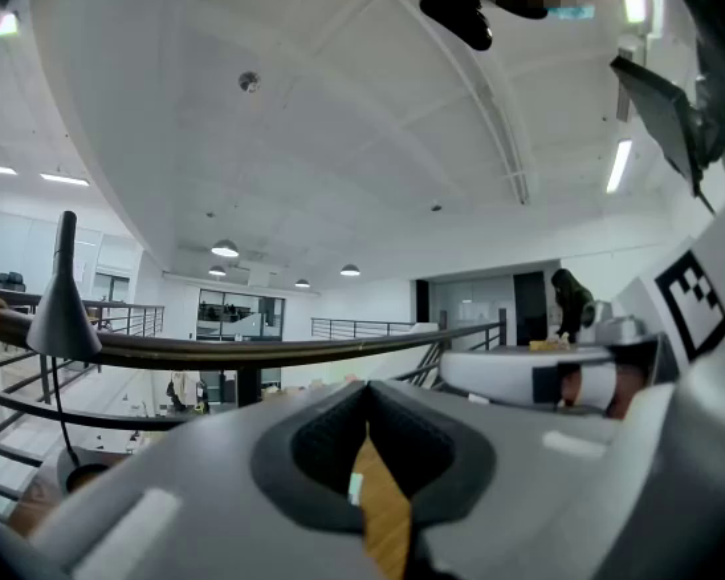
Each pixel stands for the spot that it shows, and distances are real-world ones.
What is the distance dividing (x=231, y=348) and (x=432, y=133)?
3190 millimetres

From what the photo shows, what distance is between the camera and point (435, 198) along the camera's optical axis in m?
3.80

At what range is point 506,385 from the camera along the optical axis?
0.09 m

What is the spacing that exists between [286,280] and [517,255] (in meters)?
6.88

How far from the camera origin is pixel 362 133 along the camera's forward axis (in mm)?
2288

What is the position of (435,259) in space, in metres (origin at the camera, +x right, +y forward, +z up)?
(1.811, 4.775, 0.750)

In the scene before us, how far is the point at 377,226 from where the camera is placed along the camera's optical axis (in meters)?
4.95

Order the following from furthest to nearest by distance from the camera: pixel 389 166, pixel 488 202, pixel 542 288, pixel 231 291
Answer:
1. pixel 231 291
2. pixel 542 288
3. pixel 488 202
4. pixel 389 166

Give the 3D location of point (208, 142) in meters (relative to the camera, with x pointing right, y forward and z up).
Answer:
(-2.199, 2.010, 2.084)

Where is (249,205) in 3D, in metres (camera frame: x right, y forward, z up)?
(-2.343, 3.625, 1.752)

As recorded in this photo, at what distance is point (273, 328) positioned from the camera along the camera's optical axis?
6778 mm

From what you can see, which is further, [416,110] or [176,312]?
[176,312]

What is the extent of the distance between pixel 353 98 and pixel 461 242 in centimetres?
375.7

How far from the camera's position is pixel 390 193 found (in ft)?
12.04

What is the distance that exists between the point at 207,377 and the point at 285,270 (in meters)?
4.58

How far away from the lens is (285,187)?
329.9cm

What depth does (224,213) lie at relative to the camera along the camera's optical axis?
374.1 cm

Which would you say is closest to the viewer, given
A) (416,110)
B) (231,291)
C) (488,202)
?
(416,110)

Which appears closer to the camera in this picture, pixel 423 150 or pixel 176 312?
pixel 423 150

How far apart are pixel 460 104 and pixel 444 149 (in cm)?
80.4

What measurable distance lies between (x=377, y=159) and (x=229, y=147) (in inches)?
88.76

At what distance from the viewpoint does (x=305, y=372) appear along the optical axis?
6.57 metres

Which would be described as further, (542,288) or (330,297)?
(330,297)
